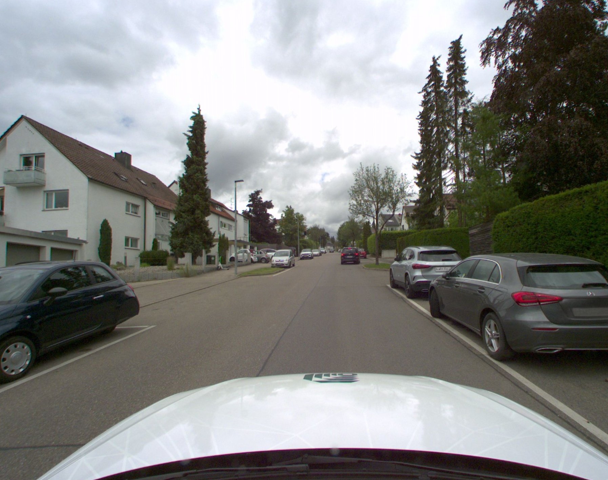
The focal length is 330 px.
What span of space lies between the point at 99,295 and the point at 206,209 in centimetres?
2185

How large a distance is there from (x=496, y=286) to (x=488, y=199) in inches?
698

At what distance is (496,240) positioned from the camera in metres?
11.0

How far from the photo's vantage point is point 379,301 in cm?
921

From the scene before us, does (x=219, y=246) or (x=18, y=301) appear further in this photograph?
(x=219, y=246)

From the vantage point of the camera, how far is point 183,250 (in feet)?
82.9

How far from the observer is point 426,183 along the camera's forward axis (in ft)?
92.0

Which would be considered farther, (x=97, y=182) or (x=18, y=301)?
(x=97, y=182)

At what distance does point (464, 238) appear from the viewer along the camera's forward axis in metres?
19.4

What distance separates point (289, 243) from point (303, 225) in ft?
17.8

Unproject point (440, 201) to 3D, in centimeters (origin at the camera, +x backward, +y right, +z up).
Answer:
(-2498, 1072, 297)

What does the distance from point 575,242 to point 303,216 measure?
63.9 m

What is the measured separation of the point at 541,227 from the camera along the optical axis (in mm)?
8320

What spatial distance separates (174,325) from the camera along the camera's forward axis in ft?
23.9

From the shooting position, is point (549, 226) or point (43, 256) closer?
point (549, 226)

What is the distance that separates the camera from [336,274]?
19.0 meters

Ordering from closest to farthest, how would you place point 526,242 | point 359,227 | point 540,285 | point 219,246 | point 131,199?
point 540,285, point 526,242, point 131,199, point 219,246, point 359,227

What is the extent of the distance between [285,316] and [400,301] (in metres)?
3.55

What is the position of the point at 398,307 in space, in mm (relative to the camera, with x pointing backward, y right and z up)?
(-8479, 2516, -1752)

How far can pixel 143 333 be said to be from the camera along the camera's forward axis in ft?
22.3

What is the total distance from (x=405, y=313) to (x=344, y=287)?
557 cm

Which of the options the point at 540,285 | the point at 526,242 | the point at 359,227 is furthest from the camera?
the point at 359,227

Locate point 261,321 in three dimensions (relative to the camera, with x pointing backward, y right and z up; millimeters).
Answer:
(-7229, -887, -1769)
